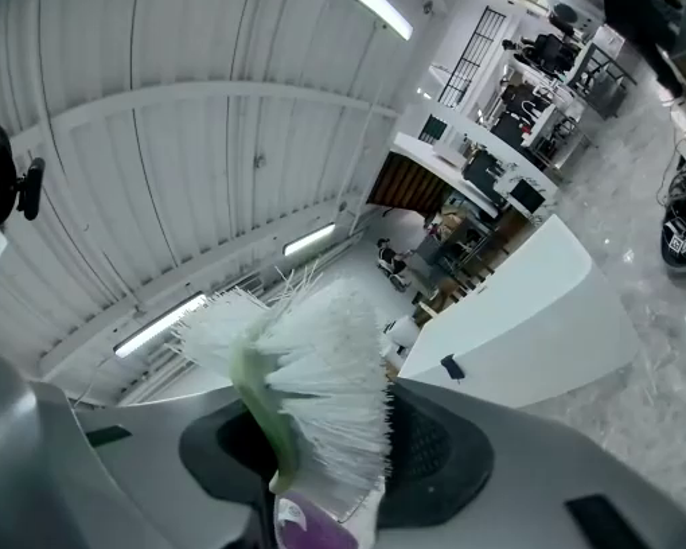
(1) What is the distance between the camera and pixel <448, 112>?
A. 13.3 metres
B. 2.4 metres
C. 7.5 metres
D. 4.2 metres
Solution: B
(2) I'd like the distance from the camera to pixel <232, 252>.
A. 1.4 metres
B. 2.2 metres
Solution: B
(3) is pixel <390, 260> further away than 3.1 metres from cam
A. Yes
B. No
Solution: A
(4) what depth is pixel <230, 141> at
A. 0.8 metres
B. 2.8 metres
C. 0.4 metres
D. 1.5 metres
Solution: D
